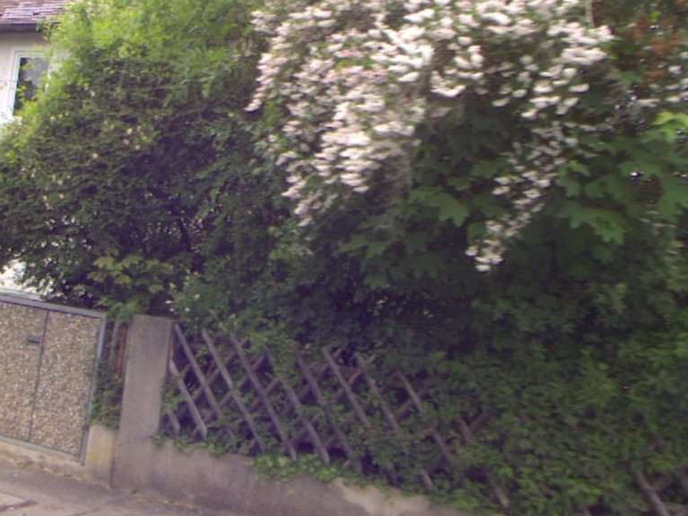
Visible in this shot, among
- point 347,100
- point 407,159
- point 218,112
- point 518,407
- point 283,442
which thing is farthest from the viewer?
point 283,442

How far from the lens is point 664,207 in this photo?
5.19 meters

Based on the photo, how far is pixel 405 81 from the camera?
12.4ft

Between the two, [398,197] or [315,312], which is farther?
[315,312]

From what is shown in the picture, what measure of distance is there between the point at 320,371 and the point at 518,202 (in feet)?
5.87

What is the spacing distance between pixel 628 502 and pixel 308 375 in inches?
75.6

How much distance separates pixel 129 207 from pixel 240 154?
868 millimetres

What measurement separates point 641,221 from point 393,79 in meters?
1.61

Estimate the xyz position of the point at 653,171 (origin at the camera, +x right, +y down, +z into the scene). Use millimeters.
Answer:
(1353, -368, 4377)

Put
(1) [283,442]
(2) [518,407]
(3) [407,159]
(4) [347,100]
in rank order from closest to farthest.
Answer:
(3) [407,159] < (4) [347,100] < (2) [518,407] < (1) [283,442]

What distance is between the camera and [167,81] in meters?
6.25

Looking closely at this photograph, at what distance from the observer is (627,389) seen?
17.1ft

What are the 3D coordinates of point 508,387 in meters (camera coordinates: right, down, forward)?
(0.90, 0.71, 5.29)

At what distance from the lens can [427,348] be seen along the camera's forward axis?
556 cm

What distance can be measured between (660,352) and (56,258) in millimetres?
4082

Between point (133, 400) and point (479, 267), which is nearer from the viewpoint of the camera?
point (479, 267)

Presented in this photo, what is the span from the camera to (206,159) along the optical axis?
680 centimetres

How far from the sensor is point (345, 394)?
5677 mm

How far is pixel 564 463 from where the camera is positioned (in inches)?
204

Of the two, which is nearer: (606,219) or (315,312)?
(606,219)

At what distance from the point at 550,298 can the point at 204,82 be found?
2.35 m

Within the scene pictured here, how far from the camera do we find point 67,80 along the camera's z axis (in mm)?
6176

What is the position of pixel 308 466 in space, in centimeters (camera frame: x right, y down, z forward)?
(-23, 128, 568)
